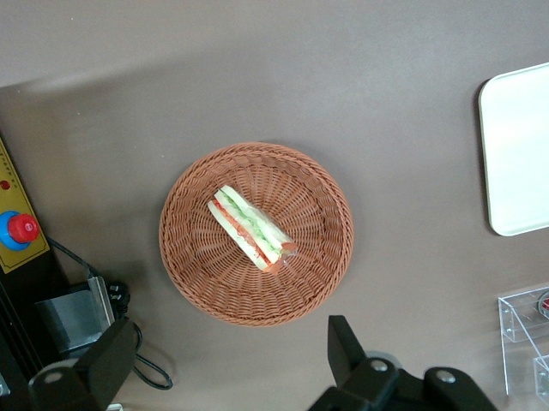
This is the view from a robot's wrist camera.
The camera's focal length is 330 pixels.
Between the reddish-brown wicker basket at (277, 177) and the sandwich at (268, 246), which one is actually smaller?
sandwich
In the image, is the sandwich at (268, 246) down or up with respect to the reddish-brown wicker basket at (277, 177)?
down
